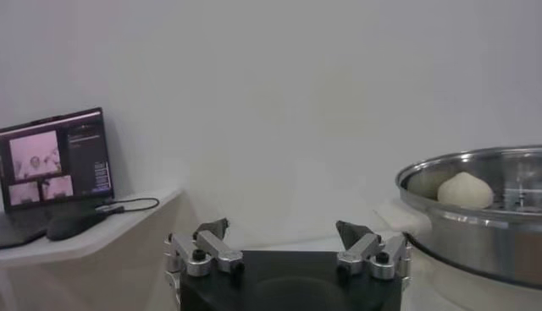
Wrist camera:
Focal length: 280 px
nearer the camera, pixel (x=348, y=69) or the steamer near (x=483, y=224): The steamer near (x=483, y=224)
